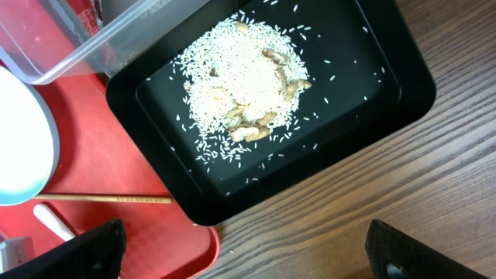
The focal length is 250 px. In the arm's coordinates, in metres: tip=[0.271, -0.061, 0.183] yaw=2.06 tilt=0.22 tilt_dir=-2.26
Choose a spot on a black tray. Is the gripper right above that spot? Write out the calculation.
Black tray: at (357, 120)
Where the gripper would land: (260, 132)
Error right in the picture ~ 0.102 m
Error up in the picture ~ 0.015 m
Picture right, in the arm's axes = (cos(yaw), sin(yaw)) = (cos(2.06), sin(2.06)) = (-0.470, 0.883)
Picture up, in the arm's axes = (-sin(yaw), cos(yaw)) = (-0.883, -0.470)
Move = error right * picture right + error up * picture up = 0.102 * (-0.470, 0.883) + 0.015 * (-0.883, -0.470) = (-0.061, 0.083) m
Goal = tip + move = (0.271, -0.061) + (-0.061, 0.083) = (0.210, 0.022) m
Distance to move = sqrt((-0.061)**2 + 0.083**2) = 0.103 m
Lined up (within 0.02 m)? 0.103 >= 0.02, so no
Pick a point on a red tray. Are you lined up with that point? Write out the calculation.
Red tray: at (104, 167)
Where the gripper would land: (260, 132)
Error right in the picture ~ -0.197 m
Error up in the picture ~ -0.050 m
Picture right, in the arm's axes = (cos(yaw), sin(yaw)) = (cos(2.06), sin(2.06)) = (-0.470, 0.883)
Picture up, in the arm's axes = (-sin(yaw), cos(yaw)) = (-0.883, -0.470)
Move = error right * picture right + error up * picture up = -0.197 * (-0.470, 0.883) + (-0.050) * (-0.883, -0.470) = (0.137, -0.150) m
Goal = tip + move = (0.271, -0.061) + (0.137, -0.150) = (0.408, -0.211) m
Distance to move = sqrt(0.137**2 + (-0.150)**2) = 0.203 m
Lined up (within 0.02 m)? 0.203 >= 0.02, so no
